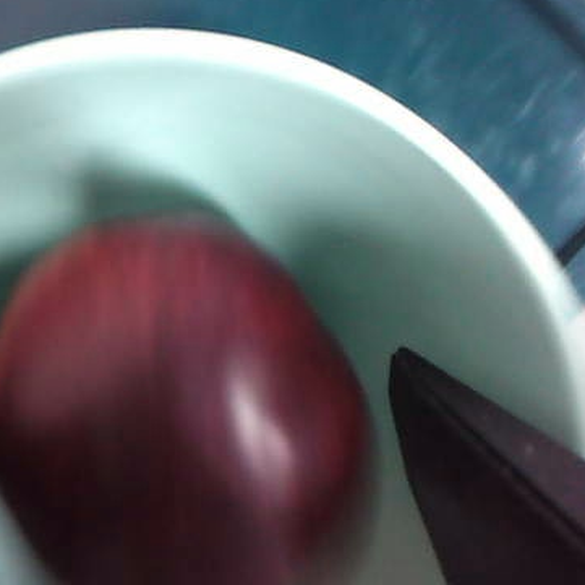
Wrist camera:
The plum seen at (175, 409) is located 3 cm from the end effector's fingertips.
